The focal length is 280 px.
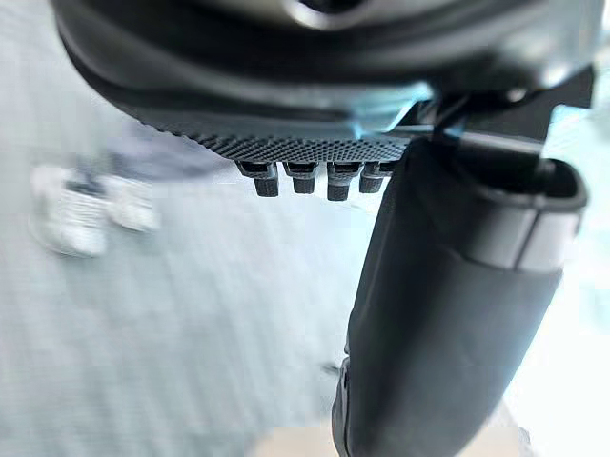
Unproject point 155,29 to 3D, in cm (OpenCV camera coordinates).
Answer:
(-2.3, -3.0, 4.0)

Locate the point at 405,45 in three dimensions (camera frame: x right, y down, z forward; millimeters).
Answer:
(12, -27, 39)

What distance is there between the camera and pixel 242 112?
5.2 cm

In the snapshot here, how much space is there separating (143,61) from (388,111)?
0.041 metres

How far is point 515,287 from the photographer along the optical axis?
46 millimetres

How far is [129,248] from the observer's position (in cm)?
74.3

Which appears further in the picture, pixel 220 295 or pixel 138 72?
pixel 220 295

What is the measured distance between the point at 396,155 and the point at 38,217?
0.791 m

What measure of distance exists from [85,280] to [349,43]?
0.789 metres

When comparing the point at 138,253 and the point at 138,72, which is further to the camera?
the point at 138,253

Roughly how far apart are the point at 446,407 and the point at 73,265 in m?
0.787

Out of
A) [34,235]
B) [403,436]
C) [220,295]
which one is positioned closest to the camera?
[403,436]

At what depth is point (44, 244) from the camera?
0.583 m

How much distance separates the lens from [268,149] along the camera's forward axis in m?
0.081

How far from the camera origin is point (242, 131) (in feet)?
0.207

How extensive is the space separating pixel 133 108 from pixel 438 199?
2.30 inches

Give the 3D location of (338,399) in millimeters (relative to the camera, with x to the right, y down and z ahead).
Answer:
(6, 46, 84)

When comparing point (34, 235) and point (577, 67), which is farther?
point (34, 235)

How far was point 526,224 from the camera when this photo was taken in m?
0.042

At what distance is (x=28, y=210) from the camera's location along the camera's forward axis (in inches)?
22.68

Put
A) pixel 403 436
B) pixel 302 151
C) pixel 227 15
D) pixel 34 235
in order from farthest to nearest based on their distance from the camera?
pixel 34 235
pixel 302 151
pixel 403 436
pixel 227 15

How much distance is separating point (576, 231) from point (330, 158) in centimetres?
5.8

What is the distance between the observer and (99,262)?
66.2 cm
